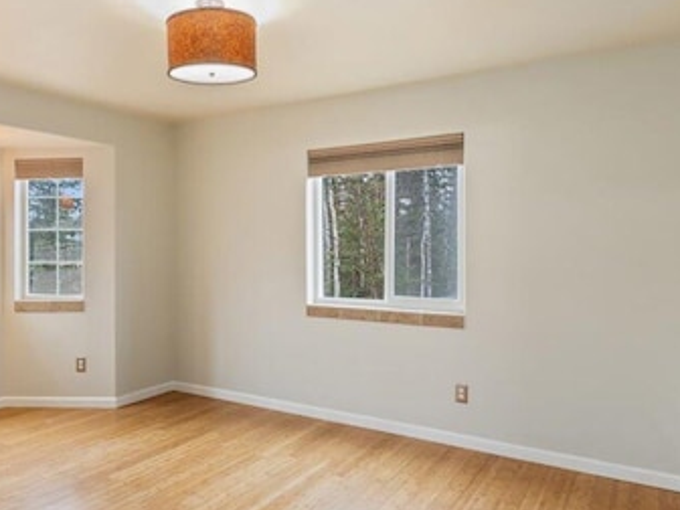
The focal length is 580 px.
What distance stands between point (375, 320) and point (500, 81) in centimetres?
183

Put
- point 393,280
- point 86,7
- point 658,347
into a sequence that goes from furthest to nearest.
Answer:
1. point 393,280
2. point 658,347
3. point 86,7

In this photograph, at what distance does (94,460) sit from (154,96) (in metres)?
2.57

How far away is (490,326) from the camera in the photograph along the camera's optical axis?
3.94 metres

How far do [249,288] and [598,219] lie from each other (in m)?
2.62

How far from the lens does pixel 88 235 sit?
4.68 metres

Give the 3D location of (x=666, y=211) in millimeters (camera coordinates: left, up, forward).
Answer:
(-1766, 243, 3459)

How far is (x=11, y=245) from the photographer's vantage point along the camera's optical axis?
460cm

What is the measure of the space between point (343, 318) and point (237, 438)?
1.16 m

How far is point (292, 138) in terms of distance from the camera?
15.2 feet

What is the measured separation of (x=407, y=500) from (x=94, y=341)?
9.44 ft

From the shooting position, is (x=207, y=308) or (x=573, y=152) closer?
(x=573, y=152)

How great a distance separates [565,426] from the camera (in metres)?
3.74

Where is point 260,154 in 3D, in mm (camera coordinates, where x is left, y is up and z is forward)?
(686, 833, 4775)

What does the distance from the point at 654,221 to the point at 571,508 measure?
1.62m

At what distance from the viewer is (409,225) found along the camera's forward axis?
14.2ft

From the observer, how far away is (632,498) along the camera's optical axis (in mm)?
3340

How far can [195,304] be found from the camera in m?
5.17

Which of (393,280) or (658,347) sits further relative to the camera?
(393,280)

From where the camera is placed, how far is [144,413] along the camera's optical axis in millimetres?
4514

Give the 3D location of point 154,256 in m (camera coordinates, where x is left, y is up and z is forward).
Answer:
(1.66, -0.01, 5.01)

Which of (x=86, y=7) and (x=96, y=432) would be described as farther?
(x=96, y=432)

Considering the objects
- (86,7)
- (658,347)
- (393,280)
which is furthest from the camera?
(393,280)
